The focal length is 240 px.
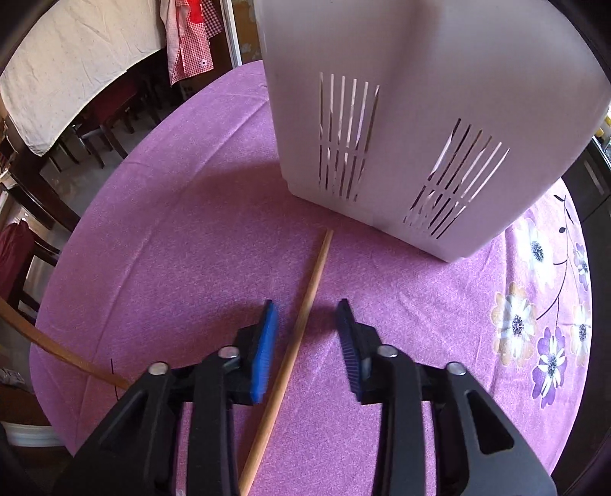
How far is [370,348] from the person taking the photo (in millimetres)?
79

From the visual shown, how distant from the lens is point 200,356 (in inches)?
4.63

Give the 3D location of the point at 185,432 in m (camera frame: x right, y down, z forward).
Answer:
(-0.071, 0.109, 0.096)

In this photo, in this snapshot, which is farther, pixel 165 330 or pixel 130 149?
pixel 130 149

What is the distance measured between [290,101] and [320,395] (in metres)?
0.145

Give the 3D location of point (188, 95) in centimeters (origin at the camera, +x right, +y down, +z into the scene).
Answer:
(-96.8, -131.4, 147.4)

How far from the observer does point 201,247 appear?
0.147 metres

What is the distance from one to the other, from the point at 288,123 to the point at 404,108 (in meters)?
0.057

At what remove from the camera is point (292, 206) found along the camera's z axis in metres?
0.159

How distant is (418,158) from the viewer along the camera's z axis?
0.276 ft

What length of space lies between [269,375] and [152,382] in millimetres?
70

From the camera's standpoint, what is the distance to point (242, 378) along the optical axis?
69 mm

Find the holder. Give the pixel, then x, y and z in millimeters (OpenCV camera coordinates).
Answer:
[420,114], at (42, -49, 66)

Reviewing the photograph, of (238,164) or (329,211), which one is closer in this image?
(329,211)

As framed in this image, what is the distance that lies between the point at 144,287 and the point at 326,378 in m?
0.133

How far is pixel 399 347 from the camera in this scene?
11.7 cm

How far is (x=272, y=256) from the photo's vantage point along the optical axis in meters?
0.143

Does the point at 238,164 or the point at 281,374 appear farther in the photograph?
the point at 238,164
